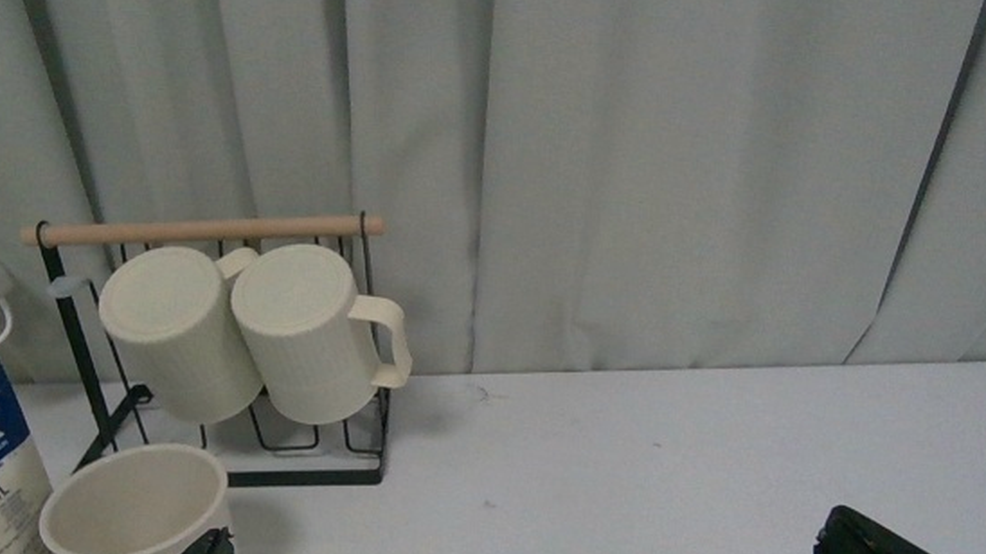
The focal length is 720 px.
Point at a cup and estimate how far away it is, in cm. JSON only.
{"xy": [303, 317], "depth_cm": 42.0}
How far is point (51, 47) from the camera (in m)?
0.492
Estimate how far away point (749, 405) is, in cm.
59.4
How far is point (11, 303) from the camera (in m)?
0.583
